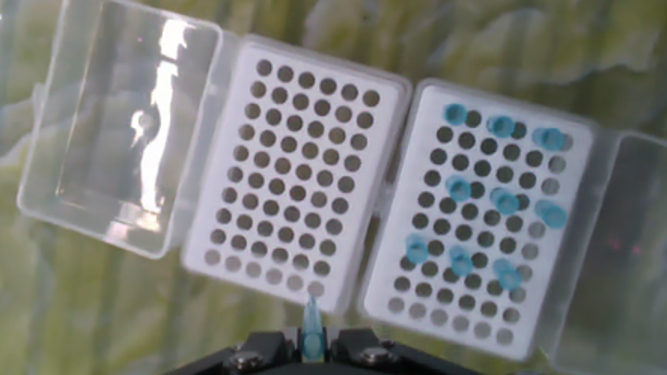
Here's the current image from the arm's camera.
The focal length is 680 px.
<question>Depth of the surface at (38,146) minus depth of the surface at (350,277)? A rough figure will do. Say it as you would aloud.</question>
<answer>fifty millimetres</answer>
<question>distance from camera to the surface at (566,276)? A rough figure will do. Say it as you would aloud.</question>
<answer>three hundred seventy-five millimetres</answer>
<question>For this image, determine the depth of the surface at (202,137). A rough figure will do. Say it as you would aloud.</question>
<answer>three hundred seventy-six millimetres</answer>
<question>Camera distance of the surface at (485,20)? A rough figure will do. Say it as you would aloud.</question>
<answer>three hundred sixty millimetres</answer>
<question>How far from the camera would you say the surface at (202,152) is? A rough figure will do. Say it as you would aloud.</question>
<answer>three hundred seventy-eight millimetres</answer>
<question>Please report the distance between the lens and the surface at (639,196). A rough figure will do. Say it as you would aloud.</question>
<answer>three hundred sixty-nine millimetres</answer>
